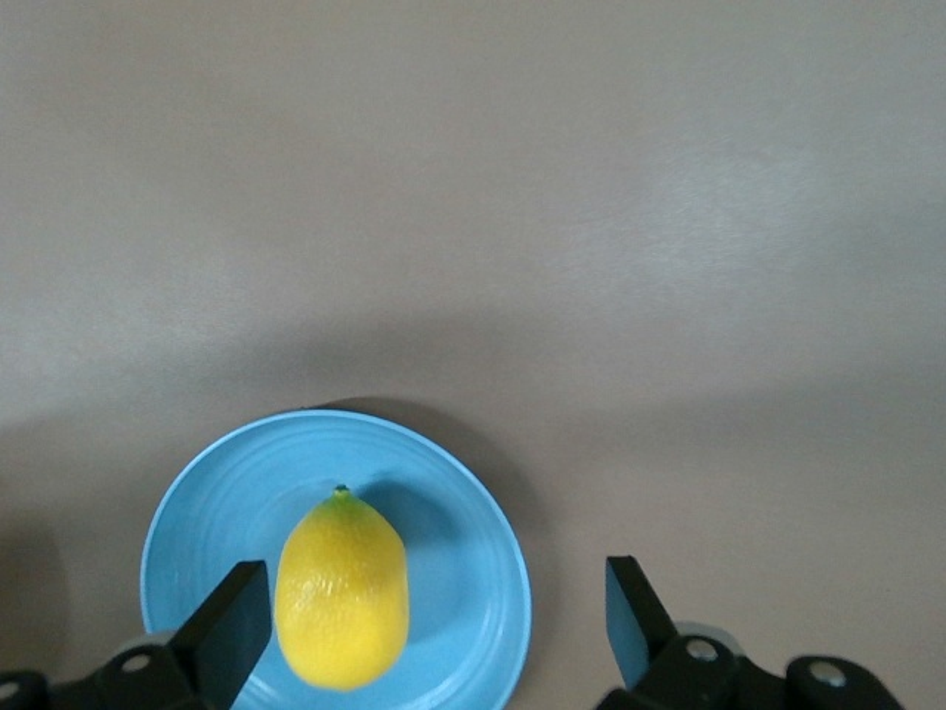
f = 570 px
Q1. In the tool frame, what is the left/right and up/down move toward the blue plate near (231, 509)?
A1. 0.115 m to the left / 0.034 m down

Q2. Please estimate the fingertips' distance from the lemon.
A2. 0.102 m

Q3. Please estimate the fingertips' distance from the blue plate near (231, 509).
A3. 0.176 m

